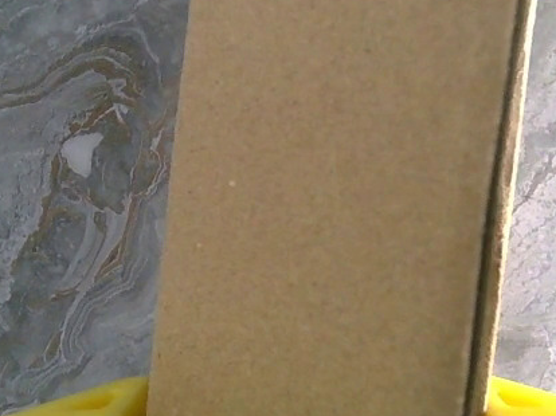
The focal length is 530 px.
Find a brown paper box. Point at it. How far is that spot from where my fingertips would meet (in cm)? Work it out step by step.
Where the fingertips would meet: at (301, 404), depth ≈ 9.3 cm
Brown paper box: at (360, 24), depth ≈ 6.6 cm
Forward = object depth - fingertip depth = 6.6 - 9.3 = -2.7 cm
Right of the fingertips ≈ 0.7 cm
Down from the fingertips ≈ -5.8 cm
Straight-line distance = √(forward² + right² + down²) = √((-2.7)² + 0.7² + (-5.8)²) = 6.4 cm
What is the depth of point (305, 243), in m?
0.068
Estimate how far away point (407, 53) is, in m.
0.064
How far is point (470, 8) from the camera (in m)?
0.062
